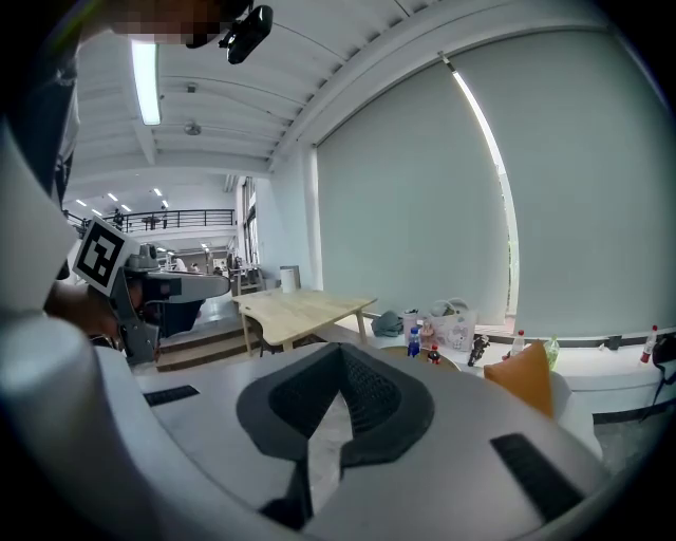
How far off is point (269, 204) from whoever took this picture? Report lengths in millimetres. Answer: Seen from the camera, point (269, 204) lies at a depth of 2777 millimetres.
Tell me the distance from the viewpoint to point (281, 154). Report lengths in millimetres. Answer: The camera is separated from point (281, 154) by 2132 millimetres.
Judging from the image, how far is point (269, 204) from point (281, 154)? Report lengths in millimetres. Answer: Going straight from point (269, 204) to point (281, 154) covers 955 millimetres.
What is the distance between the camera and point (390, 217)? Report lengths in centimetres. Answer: Measured from the camera, point (390, 217) is 124.5 centimetres away.
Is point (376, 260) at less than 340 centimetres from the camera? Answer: Yes.
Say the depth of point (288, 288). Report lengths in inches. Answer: The estimated depth of point (288, 288) from the camera is 65.7 inches.
